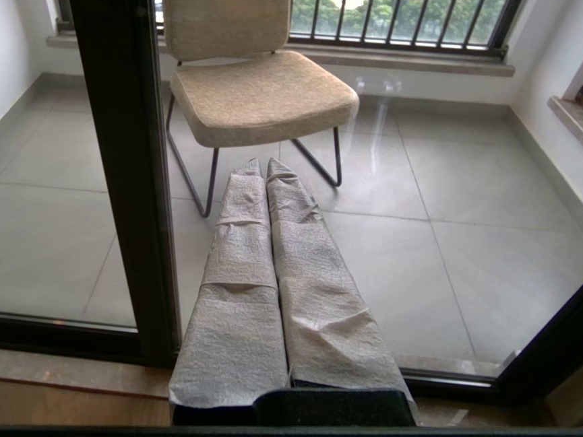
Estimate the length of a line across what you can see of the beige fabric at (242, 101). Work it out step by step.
True span ≈ 62.9 cm
Opposite edges: (183, 110), (347, 86)
Span in the image = √((347 − 183)² + (110 − 86)²) = 166 px
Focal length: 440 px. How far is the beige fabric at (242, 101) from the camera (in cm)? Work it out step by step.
Depth = focal length × true span ÷ span in the image = 440 × 62.9 ÷ 166 = 166.7 cm
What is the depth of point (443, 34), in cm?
215.3
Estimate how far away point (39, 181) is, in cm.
185.6
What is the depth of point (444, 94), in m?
2.20
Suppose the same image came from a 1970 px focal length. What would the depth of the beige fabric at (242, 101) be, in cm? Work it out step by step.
Depth = focal length × true span ÷ span in the image = 1970 × 62.9 ÷ 166 = 746.5 cm
